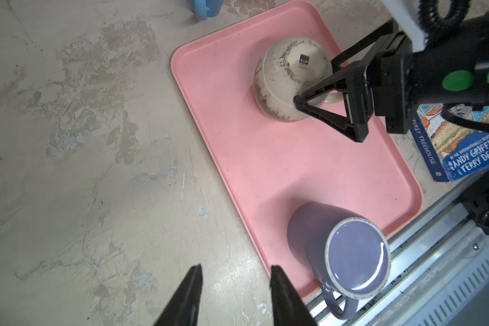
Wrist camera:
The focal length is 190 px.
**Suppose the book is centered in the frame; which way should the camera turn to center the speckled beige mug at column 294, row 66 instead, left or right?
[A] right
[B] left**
B

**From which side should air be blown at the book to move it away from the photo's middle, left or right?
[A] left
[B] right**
A

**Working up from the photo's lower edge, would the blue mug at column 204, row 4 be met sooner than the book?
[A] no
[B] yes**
A

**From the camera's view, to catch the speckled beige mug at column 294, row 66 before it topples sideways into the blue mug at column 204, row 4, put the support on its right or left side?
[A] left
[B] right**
A

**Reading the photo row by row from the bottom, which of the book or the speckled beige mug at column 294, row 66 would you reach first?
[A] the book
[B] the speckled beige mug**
A

